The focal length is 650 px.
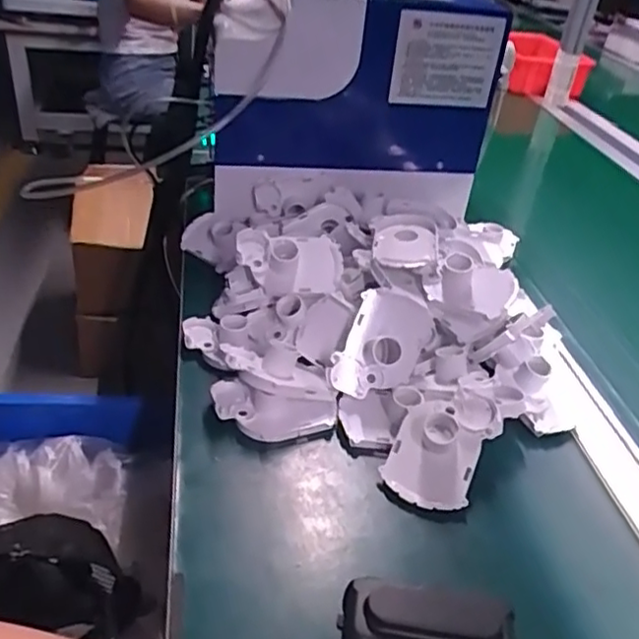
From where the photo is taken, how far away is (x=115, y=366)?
4.990ft

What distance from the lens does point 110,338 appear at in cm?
149.2

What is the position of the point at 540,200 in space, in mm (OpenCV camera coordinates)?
(459, -248, 1335)

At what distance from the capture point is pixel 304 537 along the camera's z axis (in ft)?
1.518

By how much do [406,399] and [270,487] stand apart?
0.440 ft

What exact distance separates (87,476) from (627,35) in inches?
60.17

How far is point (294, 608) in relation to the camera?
42.0 cm

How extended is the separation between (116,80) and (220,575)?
1.361 m

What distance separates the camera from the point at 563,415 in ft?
1.841

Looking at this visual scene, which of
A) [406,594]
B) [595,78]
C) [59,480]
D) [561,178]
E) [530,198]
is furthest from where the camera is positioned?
[595,78]

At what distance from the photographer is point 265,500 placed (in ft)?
1.587

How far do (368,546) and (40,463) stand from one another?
419 mm

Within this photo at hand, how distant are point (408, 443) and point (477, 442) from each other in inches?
2.09

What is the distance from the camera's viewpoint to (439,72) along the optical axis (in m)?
0.658

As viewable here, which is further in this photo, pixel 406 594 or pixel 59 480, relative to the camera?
pixel 59 480

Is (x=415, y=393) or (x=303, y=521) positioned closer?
(x=303, y=521)

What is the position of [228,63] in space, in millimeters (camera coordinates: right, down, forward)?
(-85, -241, 606)

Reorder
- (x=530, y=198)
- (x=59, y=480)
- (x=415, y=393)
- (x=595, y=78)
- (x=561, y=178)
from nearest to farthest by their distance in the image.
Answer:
(x=415, y=393), (x=59, y=480), (x=561, y=178), (x=530, y=198), (x=595, y=78)

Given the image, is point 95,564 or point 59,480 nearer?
point 95,564

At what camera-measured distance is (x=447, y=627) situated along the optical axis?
1.281 ft

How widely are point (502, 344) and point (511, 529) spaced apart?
0.154 meters

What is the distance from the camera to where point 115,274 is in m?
1.383

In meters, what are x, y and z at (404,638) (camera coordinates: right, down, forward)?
(0.051, 0.191, 0.389)
